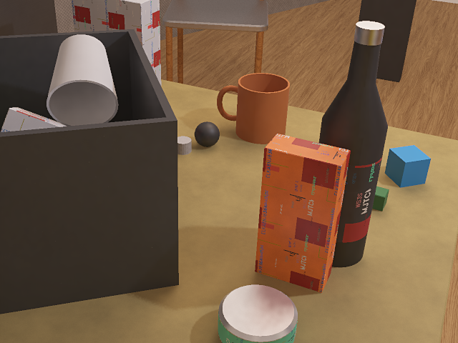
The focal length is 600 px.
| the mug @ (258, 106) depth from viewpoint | 39 inches |
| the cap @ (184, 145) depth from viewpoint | 39 inches |
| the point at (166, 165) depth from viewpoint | 25 inches |
